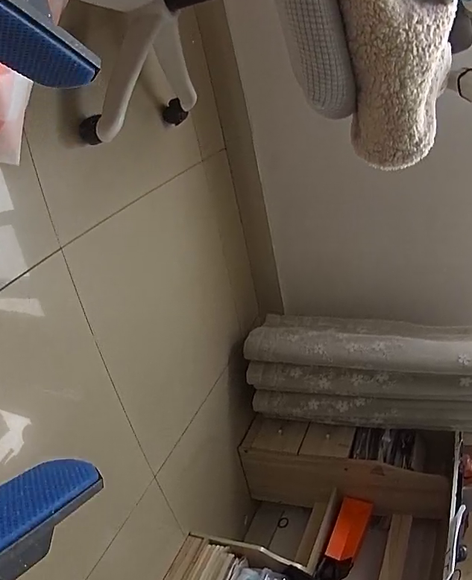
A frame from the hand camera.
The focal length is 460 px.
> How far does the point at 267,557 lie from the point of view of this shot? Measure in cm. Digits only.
107.9
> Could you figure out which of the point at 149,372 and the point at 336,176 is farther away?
point at 336,176
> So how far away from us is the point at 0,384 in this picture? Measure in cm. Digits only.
64.8
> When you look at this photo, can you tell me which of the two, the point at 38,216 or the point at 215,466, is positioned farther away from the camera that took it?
point at 215,466
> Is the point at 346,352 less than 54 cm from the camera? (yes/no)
No
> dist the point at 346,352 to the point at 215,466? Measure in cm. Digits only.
51.9
